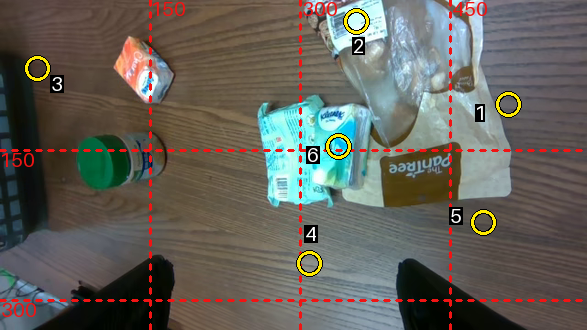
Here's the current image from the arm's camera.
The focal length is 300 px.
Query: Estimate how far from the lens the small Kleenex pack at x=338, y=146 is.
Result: 26.3 centimetres
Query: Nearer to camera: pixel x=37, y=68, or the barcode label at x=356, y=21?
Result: the barcode label at x=356, y=21
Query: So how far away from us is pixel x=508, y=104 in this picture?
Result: 25.7 centimetres
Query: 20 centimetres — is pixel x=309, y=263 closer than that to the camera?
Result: no
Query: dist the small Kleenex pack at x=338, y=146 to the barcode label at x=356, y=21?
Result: 11.0 centimetres
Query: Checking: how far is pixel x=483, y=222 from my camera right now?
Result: 28.0 centimetres
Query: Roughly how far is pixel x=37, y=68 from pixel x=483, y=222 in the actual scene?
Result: 69.9 centimetres
